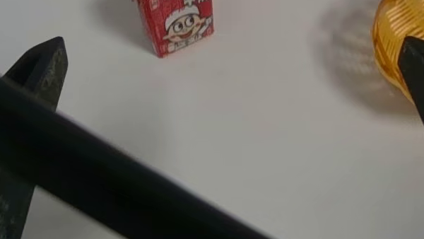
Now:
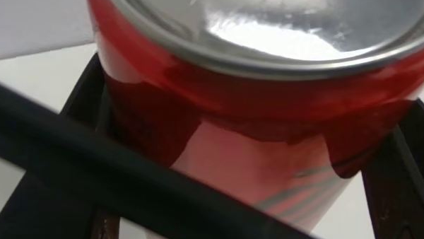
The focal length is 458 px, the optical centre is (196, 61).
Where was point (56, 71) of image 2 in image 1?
out of view
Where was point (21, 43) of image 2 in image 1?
out of view
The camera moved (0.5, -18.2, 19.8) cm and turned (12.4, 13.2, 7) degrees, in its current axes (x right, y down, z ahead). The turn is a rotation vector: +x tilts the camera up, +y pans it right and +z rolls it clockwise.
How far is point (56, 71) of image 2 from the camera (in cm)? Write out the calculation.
In image 1: out of view, so can't triangulate
Estimated depth ≈ 32.5 cm
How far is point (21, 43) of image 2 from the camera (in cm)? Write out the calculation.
In image 1: out of view, so can't triangulate
Estimated depth ≈ 31.8 cm
